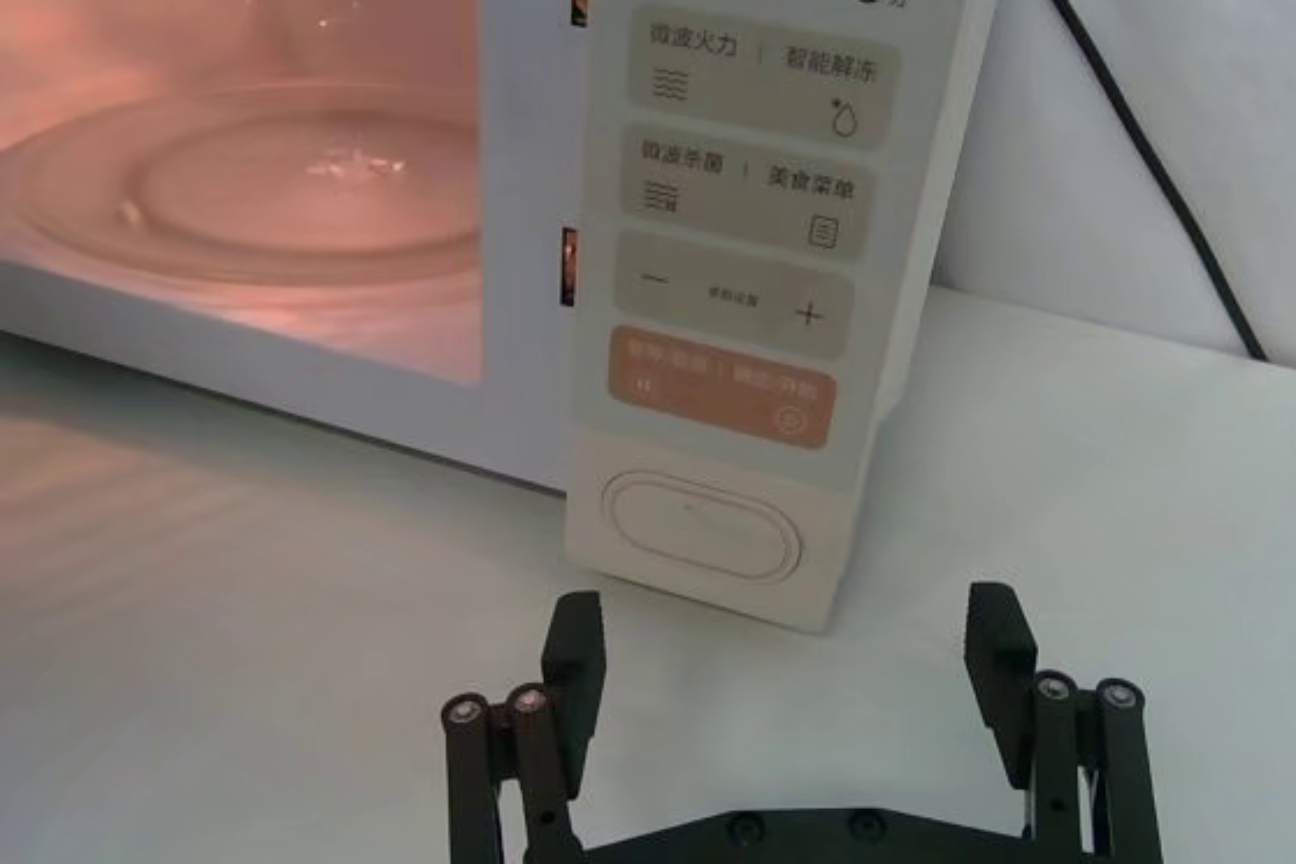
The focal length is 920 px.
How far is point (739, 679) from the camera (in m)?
0.263
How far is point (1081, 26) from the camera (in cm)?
45.0
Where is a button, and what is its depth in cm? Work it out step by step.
Position in the image: (684, 521)
Edges: (605, 500), (798, 552)
Apparent size = sqrt((798 - 605)^2 + (552 - 500)^2) = 200 px
Physical size ≈ 5.6 cm
Depth = focal length * physical size / apparent size = 920 * 5.6 / 200 = 25.8 cm
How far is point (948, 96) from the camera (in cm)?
19.5
